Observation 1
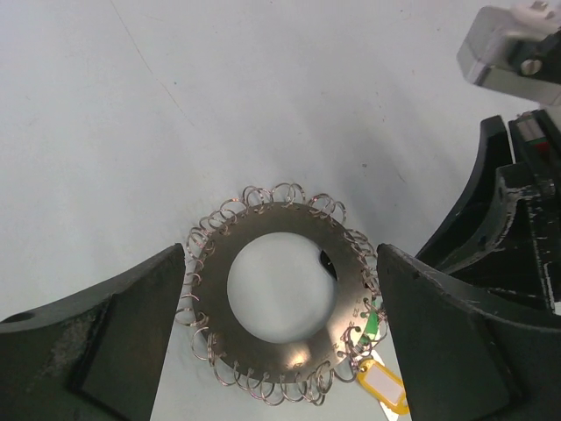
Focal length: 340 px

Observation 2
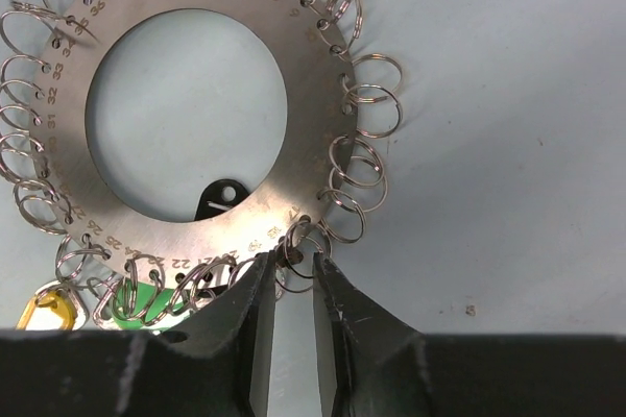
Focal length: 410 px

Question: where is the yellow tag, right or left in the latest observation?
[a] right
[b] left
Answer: [b] left

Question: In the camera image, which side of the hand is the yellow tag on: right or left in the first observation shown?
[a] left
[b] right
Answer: [b] right

